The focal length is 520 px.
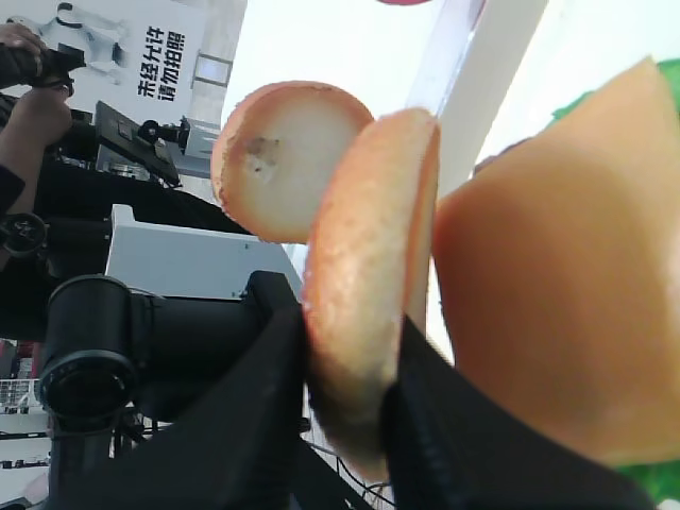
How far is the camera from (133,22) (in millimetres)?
2764

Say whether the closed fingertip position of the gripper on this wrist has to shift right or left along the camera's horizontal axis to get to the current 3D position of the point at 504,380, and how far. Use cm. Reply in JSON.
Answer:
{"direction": "right", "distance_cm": 4.7}

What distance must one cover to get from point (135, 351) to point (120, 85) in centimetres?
286.5

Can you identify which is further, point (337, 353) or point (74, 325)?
point (74, 325)

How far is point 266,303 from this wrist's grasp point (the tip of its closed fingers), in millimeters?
324

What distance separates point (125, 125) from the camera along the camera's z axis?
4.039 ft

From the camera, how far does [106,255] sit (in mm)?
913

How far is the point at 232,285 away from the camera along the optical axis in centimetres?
100.5

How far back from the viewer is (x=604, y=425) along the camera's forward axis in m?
0.124

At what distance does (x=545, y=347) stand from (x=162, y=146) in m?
1.252

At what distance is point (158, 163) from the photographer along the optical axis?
1177mm

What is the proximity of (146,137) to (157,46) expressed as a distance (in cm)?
191.6

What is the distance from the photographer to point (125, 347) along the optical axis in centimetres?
37.9

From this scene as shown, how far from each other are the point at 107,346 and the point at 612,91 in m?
0.352

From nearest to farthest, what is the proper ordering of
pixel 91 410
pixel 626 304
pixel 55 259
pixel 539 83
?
pixel 626 304
pixel 539 83
pixel 91 410
pixel 55 259

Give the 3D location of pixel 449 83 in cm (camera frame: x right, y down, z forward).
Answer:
(4.9, -7.1, 23.7)

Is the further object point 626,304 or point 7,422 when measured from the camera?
point 7,422

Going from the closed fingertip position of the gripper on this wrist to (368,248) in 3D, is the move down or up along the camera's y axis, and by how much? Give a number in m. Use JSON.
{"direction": "up", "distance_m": 0.023}

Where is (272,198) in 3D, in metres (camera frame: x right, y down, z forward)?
(-0.039, -0.022, 0.285)

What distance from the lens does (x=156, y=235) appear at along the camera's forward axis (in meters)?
0.921

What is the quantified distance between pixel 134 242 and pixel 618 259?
0.887m

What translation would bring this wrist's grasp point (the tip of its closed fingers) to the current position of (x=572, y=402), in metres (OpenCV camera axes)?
(0.058, 0.016, 0.009)

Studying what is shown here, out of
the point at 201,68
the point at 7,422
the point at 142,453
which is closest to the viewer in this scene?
the point at 142,453

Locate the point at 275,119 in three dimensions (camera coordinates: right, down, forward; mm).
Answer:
(-35, -62, 270)

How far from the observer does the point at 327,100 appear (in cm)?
27.6

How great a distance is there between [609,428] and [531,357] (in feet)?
0.086

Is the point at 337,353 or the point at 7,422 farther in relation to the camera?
the point at 7,422
